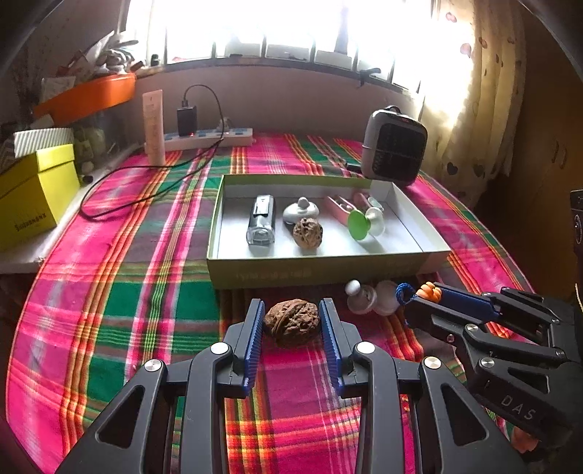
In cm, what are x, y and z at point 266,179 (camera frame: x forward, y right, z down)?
(27.0, -3.1, -8.4)

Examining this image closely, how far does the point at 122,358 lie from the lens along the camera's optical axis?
0.118m

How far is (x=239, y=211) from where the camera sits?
10.17 inches

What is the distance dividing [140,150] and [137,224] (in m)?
0.339

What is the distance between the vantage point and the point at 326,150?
48.3 cm

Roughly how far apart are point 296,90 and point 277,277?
0.575 metres

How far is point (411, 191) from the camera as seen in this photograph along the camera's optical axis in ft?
1.253

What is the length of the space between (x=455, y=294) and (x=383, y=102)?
704 mm

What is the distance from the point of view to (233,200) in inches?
10.80

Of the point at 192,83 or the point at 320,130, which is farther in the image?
the point at 320,130

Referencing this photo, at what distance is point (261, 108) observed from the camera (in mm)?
533

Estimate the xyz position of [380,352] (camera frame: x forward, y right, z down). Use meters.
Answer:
(0.074, 0.034, 0.039)

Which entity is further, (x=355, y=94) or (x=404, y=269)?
(x=355, y=94)

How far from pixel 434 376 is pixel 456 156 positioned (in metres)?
0.871

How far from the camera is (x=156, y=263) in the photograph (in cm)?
19.0

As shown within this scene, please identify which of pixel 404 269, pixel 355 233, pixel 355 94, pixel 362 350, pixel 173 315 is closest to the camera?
pixel 362 350

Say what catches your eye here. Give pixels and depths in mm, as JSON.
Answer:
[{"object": "black charger", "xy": [187, 120], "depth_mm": 400}, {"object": "plaid tablecloth", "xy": [120, 276], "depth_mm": 170}, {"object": "white power strip", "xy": [207, 137], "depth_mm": 415}]

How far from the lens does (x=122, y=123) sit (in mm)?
404
